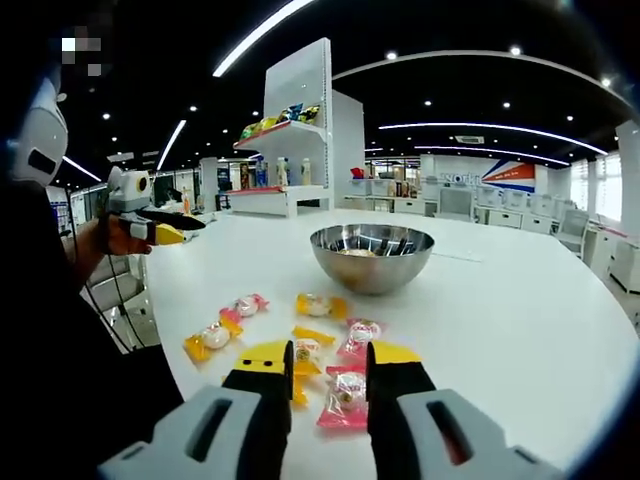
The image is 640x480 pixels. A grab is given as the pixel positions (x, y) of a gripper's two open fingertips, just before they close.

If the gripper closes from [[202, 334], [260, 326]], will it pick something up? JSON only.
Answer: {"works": false, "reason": "slips"}

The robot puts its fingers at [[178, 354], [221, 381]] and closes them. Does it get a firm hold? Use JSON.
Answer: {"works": false, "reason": "slips"}

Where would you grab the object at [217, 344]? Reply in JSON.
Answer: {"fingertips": [[208, 323], [256, 338]]}

